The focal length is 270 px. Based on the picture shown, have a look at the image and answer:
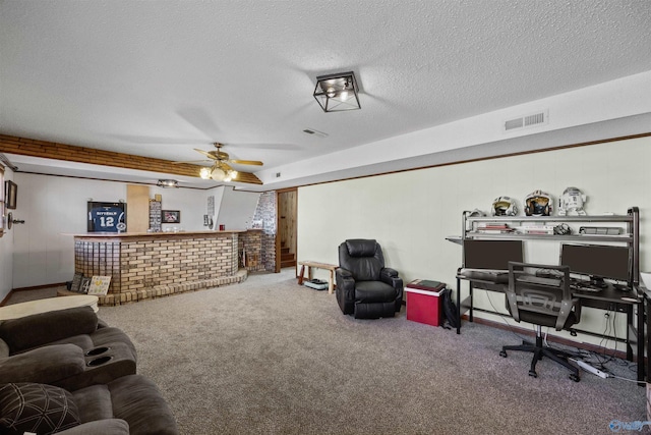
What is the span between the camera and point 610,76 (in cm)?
220

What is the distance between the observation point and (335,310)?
4.19 m

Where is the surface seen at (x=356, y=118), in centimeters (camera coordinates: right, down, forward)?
(36, -116, 317)

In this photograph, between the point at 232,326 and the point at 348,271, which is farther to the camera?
the point at 348,271

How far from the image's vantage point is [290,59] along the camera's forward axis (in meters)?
2.03

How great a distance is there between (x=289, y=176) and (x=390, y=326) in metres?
3.48

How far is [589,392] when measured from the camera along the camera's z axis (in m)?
2.21

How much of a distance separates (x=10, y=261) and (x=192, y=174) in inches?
135

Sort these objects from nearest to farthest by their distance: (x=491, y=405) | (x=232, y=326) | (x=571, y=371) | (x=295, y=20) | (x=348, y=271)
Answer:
(x=295, y=20)
(x=491, y=405)
(x=571, y=371)
(x=232, y=326)
(x=348, y=271)

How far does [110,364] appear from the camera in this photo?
5.11ft

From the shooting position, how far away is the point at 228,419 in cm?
190

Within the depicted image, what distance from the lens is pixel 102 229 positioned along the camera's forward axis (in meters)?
5.92

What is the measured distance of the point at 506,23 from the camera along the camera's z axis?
64.9 inches

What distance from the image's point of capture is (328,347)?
9.68 feet

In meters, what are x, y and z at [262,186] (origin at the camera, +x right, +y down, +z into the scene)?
(-1.53, -0.74, 6.57)

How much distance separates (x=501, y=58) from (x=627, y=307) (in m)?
2.47

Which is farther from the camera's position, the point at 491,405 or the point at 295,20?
the point at 491,405

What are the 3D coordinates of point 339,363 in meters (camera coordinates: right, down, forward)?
(0.13, 1.42, 2.64)

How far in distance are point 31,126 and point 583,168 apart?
6.65 m

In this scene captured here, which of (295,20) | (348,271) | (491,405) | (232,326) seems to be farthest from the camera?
(348,271)

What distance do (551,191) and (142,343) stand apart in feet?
16.6

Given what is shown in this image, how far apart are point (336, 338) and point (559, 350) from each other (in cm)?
227

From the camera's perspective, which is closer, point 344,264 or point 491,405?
point 491,405
